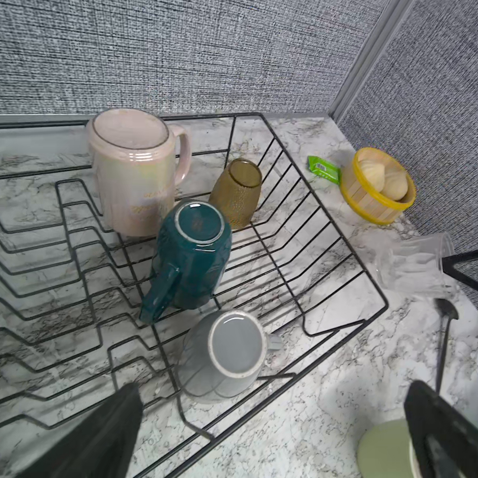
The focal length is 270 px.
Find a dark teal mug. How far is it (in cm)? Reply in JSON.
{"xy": [189, 261], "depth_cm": 25.0}
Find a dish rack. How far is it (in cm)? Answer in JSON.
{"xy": [14, 334], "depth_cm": 26.7}
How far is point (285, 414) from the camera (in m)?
0.328
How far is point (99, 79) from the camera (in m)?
0.433
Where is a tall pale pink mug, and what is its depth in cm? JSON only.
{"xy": [139, 171], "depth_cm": 27.0}
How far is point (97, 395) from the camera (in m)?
0.269
